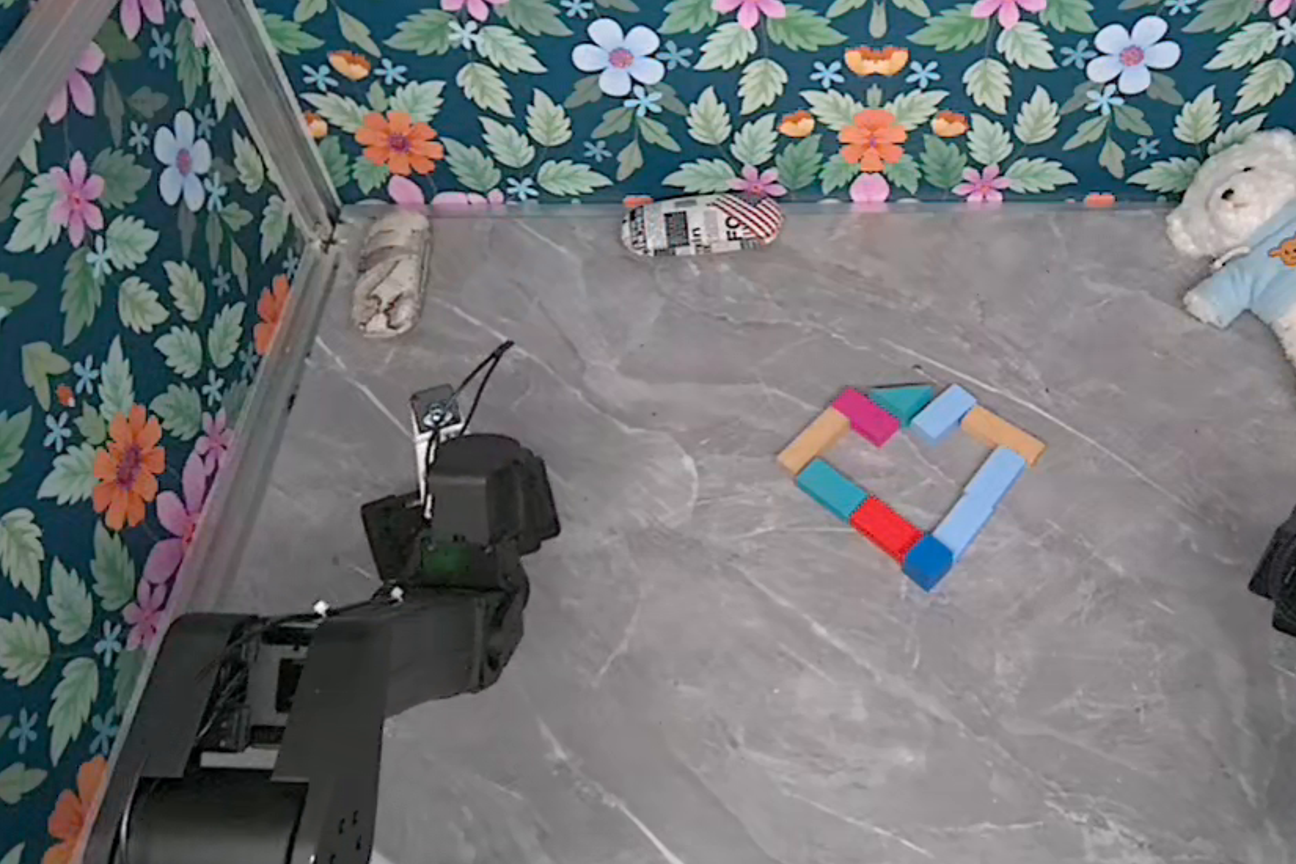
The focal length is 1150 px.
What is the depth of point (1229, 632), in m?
0.927
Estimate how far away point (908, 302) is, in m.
1.150
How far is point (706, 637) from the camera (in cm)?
93.2
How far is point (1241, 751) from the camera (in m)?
0.868
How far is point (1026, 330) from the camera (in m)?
1.125
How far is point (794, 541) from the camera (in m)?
0.985
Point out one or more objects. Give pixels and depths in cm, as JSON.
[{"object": "teal rectangular block", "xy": [823, 479], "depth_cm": 101.7}, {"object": "magenta rectangular block", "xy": [867, 418], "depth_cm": 105.0}, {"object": "white teddy bear blue shirt", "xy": [1292, 252], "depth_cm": 107.1}]
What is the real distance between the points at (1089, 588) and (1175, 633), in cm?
7.5
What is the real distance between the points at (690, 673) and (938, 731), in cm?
20.0
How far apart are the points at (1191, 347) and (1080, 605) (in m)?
0.305
